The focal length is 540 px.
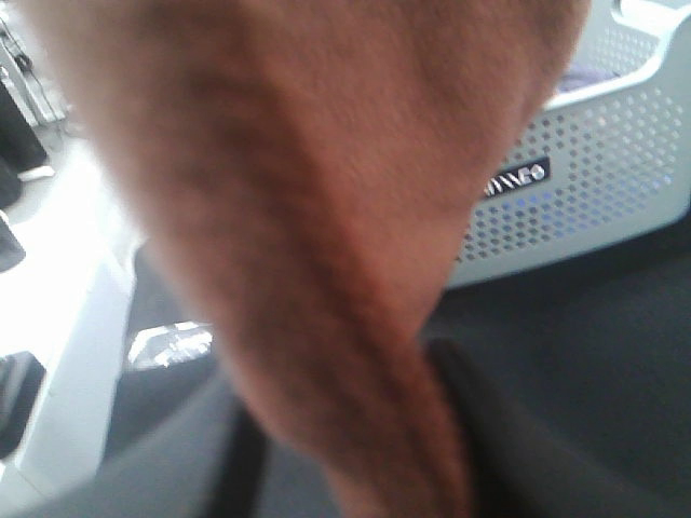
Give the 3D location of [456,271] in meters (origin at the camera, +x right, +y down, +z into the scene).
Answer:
(0.088, 0.025, 0.430)

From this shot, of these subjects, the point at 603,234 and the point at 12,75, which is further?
the point at 12,75

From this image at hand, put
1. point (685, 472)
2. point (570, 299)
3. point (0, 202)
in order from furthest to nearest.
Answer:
point (0, 202), point (570, 299), point (685, 472)

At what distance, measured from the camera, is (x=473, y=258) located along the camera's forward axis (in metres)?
0.420

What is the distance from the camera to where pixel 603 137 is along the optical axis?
0.353 meters

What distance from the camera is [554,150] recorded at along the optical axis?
354 millimetres

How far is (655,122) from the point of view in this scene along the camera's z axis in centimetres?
35.3

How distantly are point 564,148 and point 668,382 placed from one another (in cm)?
16.1

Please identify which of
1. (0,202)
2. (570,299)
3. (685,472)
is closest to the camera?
(685,472)

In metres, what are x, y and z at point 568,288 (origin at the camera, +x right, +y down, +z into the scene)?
(0.172, 0.037, 0.420)

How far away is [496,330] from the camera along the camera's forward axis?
405 mm

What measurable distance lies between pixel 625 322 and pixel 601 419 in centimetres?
8.4

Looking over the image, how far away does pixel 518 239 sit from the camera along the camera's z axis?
1.348 ft

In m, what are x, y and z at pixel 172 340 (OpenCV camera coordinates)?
(-0.155, 0.090, 0.486)

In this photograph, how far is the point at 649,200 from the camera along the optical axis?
1.332 feet

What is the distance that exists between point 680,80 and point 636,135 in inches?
1.59

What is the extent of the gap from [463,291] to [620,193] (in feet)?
0.447

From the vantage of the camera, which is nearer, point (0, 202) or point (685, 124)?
point (685, 124)

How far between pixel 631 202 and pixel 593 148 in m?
0.072

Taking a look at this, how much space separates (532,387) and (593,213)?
13.9 centimetres

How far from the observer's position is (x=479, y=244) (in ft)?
1.344

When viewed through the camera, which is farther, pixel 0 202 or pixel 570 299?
pixel 0 202

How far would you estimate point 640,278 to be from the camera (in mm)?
411
